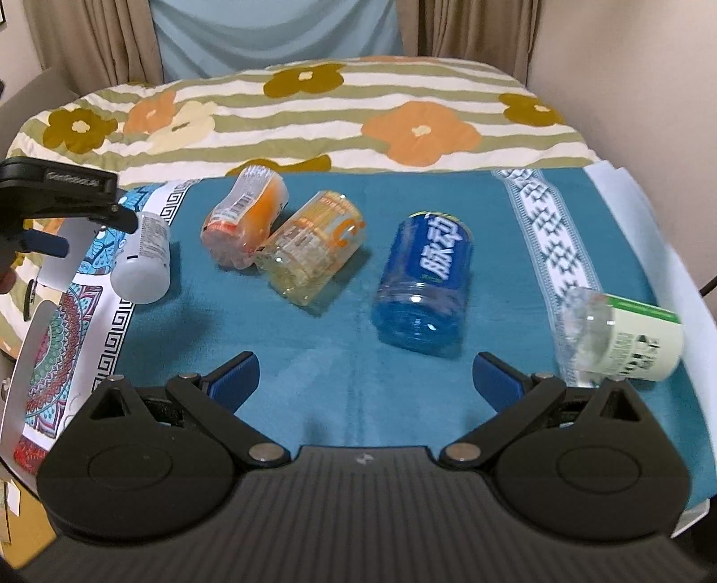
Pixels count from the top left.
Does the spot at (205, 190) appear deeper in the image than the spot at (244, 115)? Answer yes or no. No
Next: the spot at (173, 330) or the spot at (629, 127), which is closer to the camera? The spot at (173, 330)
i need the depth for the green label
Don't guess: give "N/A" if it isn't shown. 17.9 cm
